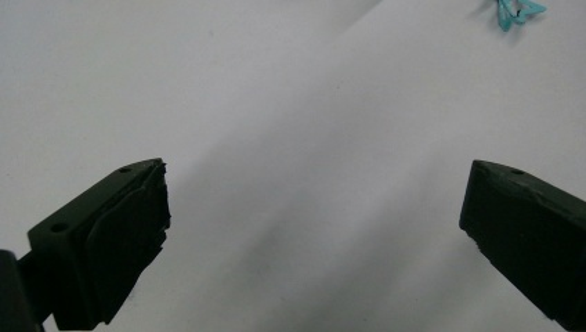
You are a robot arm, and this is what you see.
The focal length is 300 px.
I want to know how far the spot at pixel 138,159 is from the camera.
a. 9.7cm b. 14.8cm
b
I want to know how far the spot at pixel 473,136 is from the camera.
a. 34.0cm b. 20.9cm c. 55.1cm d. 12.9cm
d
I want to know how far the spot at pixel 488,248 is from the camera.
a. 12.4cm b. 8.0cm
b
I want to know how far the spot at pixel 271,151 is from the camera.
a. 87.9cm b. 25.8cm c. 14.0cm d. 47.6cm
c
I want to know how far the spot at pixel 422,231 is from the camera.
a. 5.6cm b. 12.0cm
b
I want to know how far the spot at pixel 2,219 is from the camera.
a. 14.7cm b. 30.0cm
a
